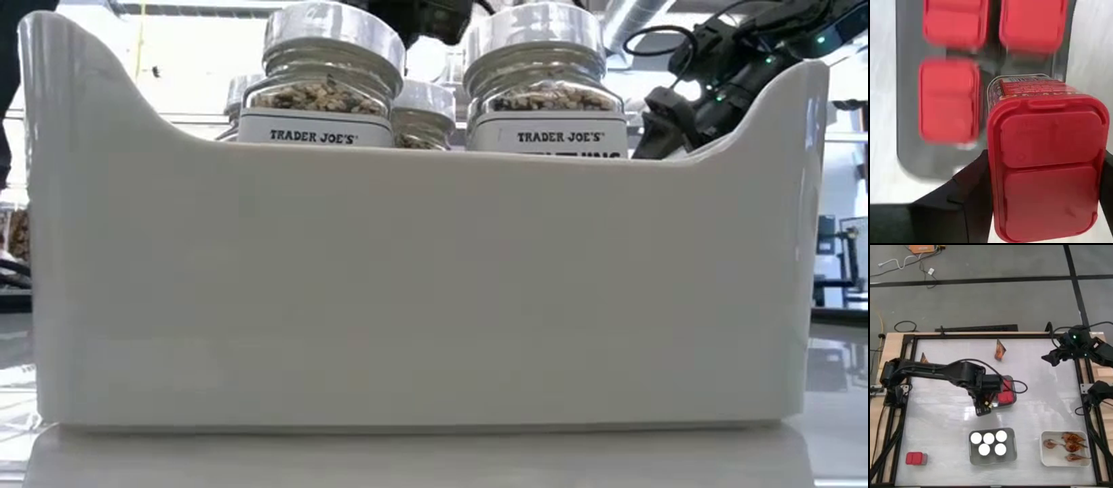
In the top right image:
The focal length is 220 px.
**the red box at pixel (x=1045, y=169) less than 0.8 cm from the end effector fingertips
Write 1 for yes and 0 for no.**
0

